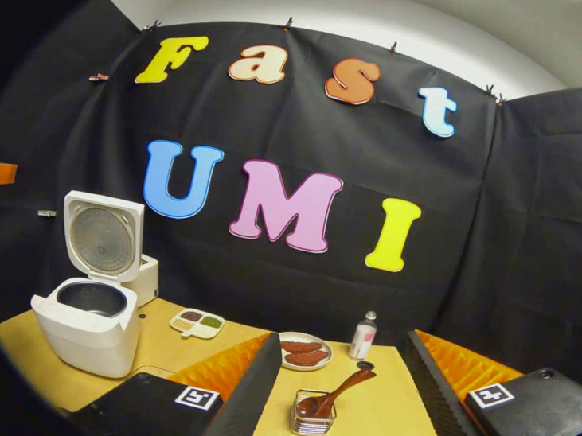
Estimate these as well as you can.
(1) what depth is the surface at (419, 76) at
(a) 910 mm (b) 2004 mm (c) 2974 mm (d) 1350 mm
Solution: a
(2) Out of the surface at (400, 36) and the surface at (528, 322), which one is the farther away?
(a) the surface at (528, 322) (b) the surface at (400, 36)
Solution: b
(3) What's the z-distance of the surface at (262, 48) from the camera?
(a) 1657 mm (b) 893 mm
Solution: b
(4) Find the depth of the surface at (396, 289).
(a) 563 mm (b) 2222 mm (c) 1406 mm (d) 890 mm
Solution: d
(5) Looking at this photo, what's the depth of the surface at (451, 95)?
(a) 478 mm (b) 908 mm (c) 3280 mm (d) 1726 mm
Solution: b
